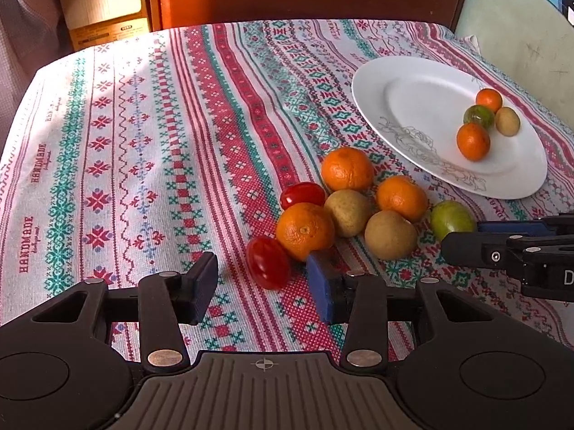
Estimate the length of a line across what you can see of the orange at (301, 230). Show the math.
Actual span ≈ 3.0 cm
Opposite edges: (279, 242), (331, 215)
Span in pixels = √((331 - 279)² + (242 - 215)²) = 59 px
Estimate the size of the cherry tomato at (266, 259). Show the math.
Actual span ≈ 3.0 cm
Opposite edges: (252, 238), (285, 288)
Span in pixels = √((285 - 252)² + (288 - 238)²) = 60 px
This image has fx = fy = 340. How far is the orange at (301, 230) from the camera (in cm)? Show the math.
Distance from the camera = focal length × actual span / span in pixels = 340 × 3.0 / 59 = 17.3 cm
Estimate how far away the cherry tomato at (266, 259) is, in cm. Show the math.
Distance from the camera = focal length × actual span / span in pixels = 340 × 3.0 / 60 = 17.0 cm
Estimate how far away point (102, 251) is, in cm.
17.0
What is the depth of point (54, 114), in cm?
24.6
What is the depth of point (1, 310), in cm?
13.2
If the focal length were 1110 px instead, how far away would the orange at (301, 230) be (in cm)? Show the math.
Distance from the camera = focal length × actual span / span in pixels = 1110 × 3.0 / 59 = 56.4 cm
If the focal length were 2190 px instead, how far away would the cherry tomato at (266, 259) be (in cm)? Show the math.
Distance from the camera = focal length × actual span / span in pixels = 2190 × 3.0 / 60 = 109.5 cm
